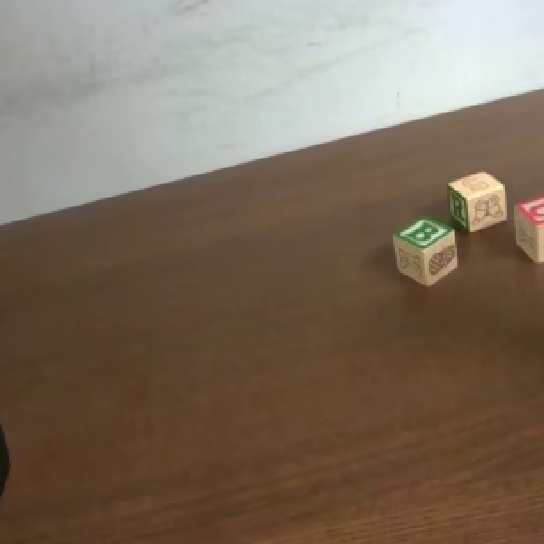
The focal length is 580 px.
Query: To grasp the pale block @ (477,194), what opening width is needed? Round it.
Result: I'd say 4 cm.
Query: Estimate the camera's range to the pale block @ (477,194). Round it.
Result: About 41 cm from the camera.
